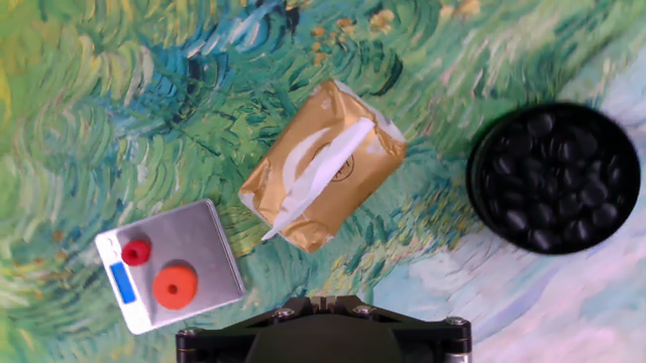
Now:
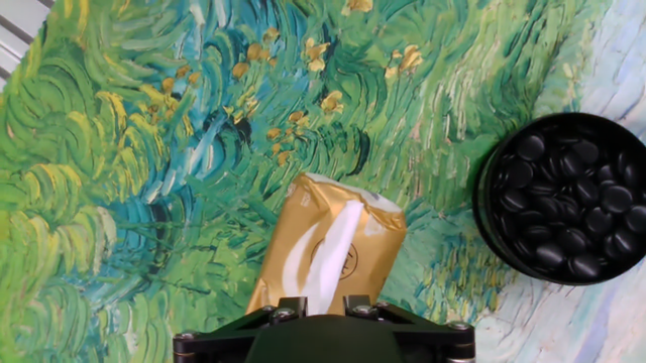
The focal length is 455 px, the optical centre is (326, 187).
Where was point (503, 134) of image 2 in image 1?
[522, 104]
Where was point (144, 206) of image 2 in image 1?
[183, 59]
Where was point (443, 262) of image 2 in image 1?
[425, 197]
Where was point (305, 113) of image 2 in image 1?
[353, 22]
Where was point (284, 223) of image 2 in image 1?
[300, 117]
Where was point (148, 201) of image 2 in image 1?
[188, 55]
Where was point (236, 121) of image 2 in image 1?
[288, 8]
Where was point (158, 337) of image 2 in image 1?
[166, 177]
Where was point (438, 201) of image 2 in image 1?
[441, 144]
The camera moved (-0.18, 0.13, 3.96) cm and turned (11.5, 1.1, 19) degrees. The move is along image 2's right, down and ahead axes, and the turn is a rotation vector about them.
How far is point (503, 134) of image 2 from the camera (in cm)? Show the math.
Match in image 1: (522, 104)
Lens distortion: small
Without the rotation = (522, 104) rotated by (-11.5, -1.1, -19) degrees = (485, 139)
Disparity in x = 485 - 503 = -18 px
Pixels from centre = 485 - 326 = 159 px
Depth = (focal length * move right - pixels from centre * move ahead) / disparity = (455 * (-0.18) - 159 * 3.96) / (-18) = (-81.9 - 629.64) / (-18) = -711.54 / (-18) = 39.5 cm
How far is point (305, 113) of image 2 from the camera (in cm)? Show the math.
Match in image 1: (353, 22)
Lens distortion: small
Without the rotation = (353, 22) rotated by (-11.5, -1.1, -19) degrees = (305, 120)
Disparity in y = 120 - 113 = 7 px, too small to triangulate
Depth by eye ~ 41.0 cm
